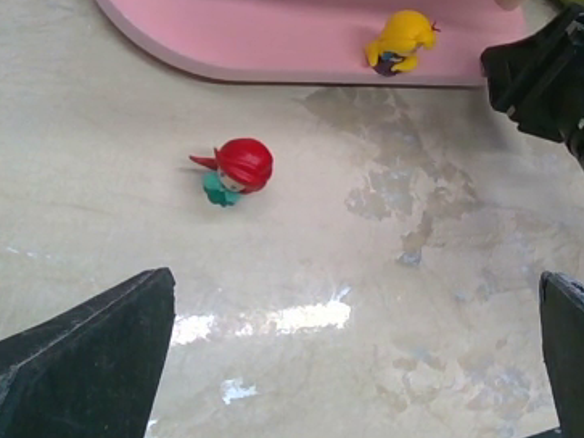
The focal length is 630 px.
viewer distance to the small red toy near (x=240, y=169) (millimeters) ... 370
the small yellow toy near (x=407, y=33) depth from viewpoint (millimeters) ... 446
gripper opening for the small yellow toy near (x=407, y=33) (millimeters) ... 31
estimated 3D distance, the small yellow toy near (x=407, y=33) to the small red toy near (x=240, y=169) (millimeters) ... 161
